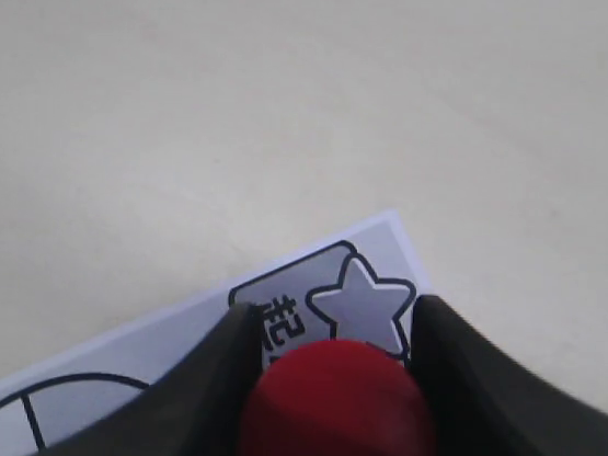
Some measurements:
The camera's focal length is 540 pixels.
(1) Depth check: which is nearer the camera, the spot at column 95, row 66 or the spot at column 211, row 403?
Solution: spot at column 211, row 403
(2) distance camera the spot at column 44, row 299
Answer in centimetres.
Solution: 19.7
(3) Tell me the distance between the spot at column 191, row 34 and the spot at column 364, row 130. Answer in centimetres.
Solution: 8.0
(4) Please compute the straight-line distance between the spot at column 462, row 38 and the spot at column 44, row 299. Answer in centimetres.
Solution: 18.6
(5) Would you say the spot at column 364, row 130 sits under 30 cm away from the camera?
Solution: Yes
(6) Range to the spot at column 191, row 34 in centimetres?
Solution: 21.6
